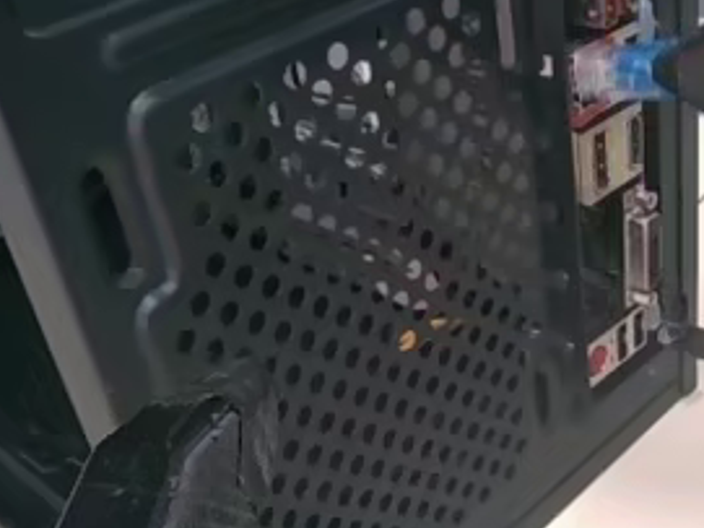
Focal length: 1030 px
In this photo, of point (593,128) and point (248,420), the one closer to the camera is point (248,420).
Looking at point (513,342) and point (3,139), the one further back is point (513,342).
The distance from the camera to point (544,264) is 257 millimeters.
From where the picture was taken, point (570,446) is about 290 millimeters away.
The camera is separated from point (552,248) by 258 millimeters.
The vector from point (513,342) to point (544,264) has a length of 21 millimeters.
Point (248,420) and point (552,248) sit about 171 millimeters from each other.
